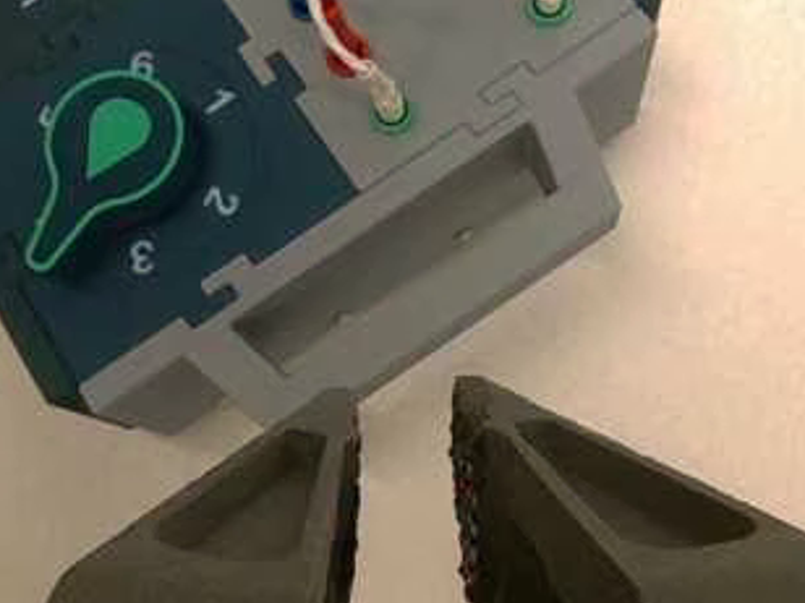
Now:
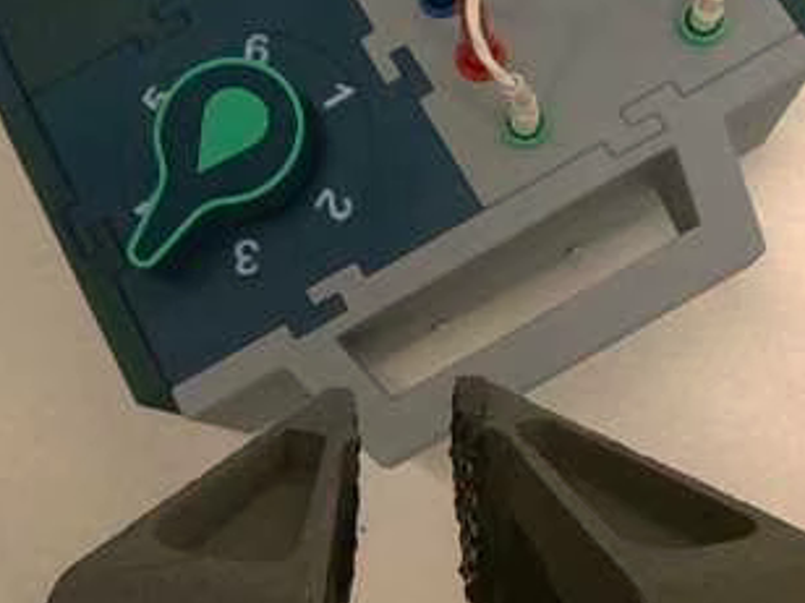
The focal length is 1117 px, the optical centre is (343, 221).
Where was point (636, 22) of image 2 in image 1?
[489, 10]
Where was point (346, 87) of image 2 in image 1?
[226, 92]
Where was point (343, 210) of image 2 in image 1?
[230, 206]
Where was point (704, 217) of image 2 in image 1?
[562, 182]
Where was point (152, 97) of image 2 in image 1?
[45, 115]
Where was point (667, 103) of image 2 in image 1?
[521, 81]
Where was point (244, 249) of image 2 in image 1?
[139, 249]
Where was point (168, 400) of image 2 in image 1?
[76, 397]
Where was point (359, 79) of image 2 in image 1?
[237, 84]
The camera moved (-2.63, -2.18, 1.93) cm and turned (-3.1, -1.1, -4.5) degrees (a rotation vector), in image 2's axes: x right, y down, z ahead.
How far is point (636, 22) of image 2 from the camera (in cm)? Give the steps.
In image 1: (489, 10)
Lens distortion: small
Corrected for the turn = (489, 10) rotated by (3.1, 1.1, 4.5) degrees = (531, -41)
Disparity in x = 531 − 636 = -105 px
Pixels from centre = 531 − 343 = 188 px
Depth = (focal length × move right − pixels from centre × move ahead) / disparity = (1117 × (-2.63) − 188 × 1.93) / (-105) = (-2937.71 − 362.84) / (-105) = -3300.55 / (-105) = 31.4 cm
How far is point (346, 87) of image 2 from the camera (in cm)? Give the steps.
In image 1: (226, 92)
Lens distortion: small
Corrected for the turn = (226, 92) rotated by (3.1, 1.1, 4.5) degrees = (260, 23)
Disparity in x = 260 − 346 = -86 px
Pixels from centre = 260 − 343 = -83 px
Depth = (focal length × move right − pixels from centre × move ahead) / disparity = (1117 × (-2.63) − (-83) × 1.93) / (-86) = (-2937.71 − (-160.19)) / (-86) = -2777.52 / (-86) = 32.3 cm
